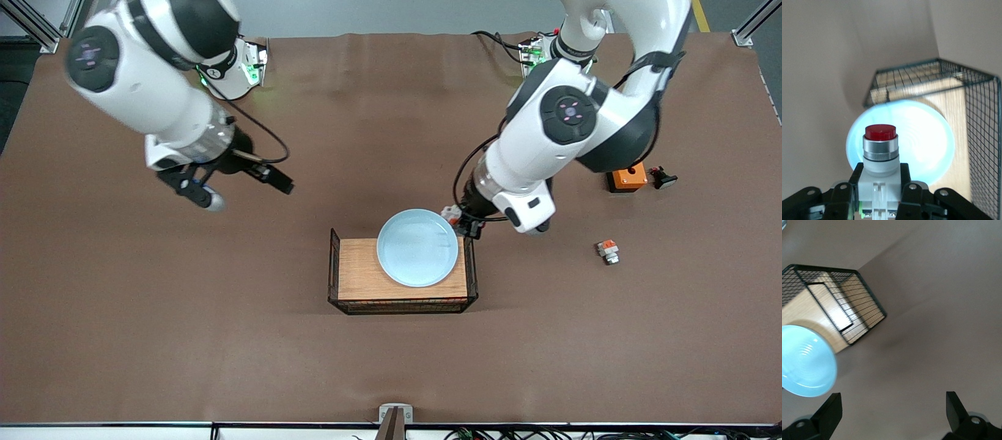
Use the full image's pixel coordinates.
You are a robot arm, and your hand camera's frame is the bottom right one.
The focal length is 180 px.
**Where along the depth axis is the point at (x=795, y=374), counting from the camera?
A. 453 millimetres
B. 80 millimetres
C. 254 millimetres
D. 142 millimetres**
A

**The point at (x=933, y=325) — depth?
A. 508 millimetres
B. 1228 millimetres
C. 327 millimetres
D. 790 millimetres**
A

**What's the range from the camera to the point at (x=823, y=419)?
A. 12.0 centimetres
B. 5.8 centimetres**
A

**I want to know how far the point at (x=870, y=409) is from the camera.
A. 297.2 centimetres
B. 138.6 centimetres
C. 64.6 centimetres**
C

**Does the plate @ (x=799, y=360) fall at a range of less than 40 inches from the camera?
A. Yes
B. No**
A

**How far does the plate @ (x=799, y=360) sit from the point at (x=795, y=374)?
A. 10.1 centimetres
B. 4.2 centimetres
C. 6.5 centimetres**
B

